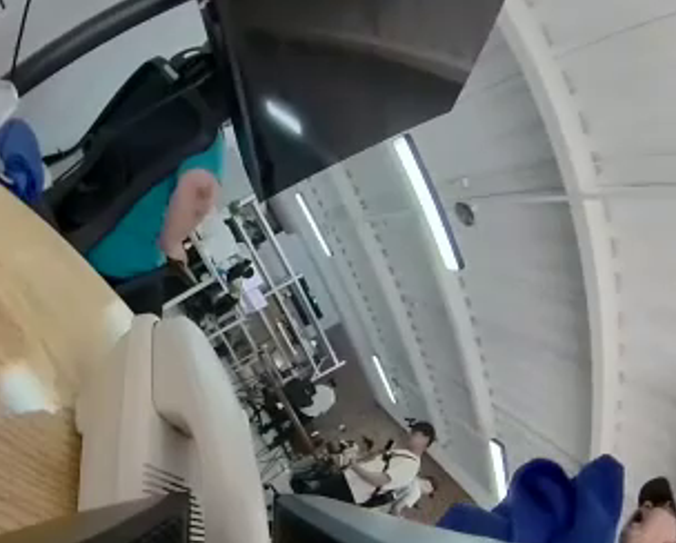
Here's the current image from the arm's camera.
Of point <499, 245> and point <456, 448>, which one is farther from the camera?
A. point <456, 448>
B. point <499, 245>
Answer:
A
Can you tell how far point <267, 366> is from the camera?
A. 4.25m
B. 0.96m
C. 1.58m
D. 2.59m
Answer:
A
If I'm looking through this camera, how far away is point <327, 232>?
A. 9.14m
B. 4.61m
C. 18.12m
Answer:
B
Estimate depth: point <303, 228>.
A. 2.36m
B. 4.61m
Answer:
B
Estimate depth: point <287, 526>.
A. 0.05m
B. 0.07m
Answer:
B
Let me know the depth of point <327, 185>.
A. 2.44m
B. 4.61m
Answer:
B
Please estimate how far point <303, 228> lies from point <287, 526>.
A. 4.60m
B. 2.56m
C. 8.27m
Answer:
A
